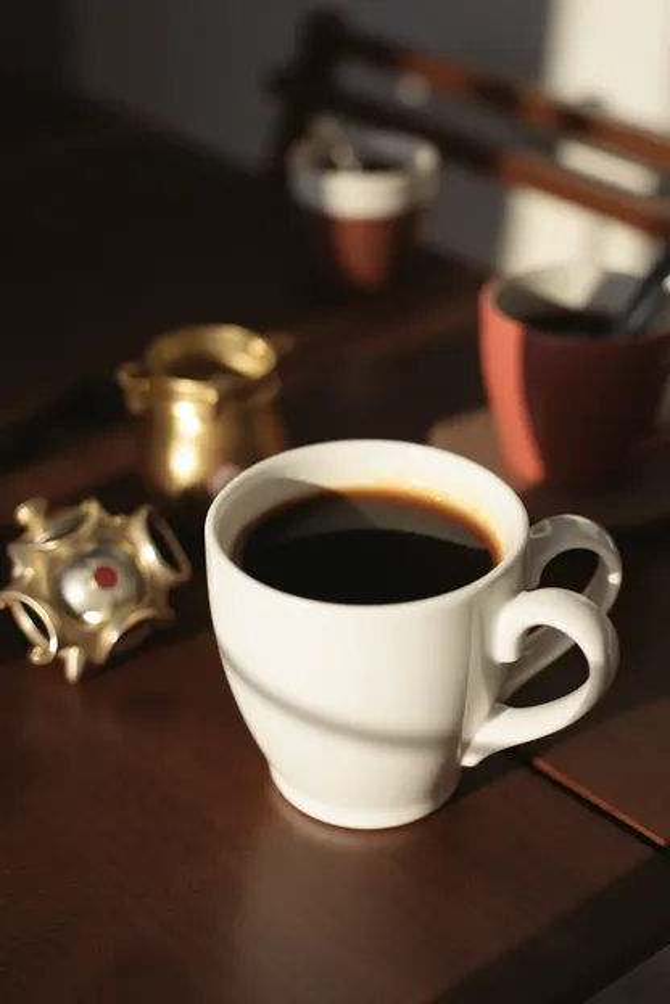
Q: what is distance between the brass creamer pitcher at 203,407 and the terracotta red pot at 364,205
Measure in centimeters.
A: 27 cm
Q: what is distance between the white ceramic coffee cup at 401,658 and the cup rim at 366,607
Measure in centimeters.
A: 2 cm
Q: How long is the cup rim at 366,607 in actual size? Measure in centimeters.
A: 9 cm
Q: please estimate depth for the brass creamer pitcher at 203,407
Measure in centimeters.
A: 73 cm
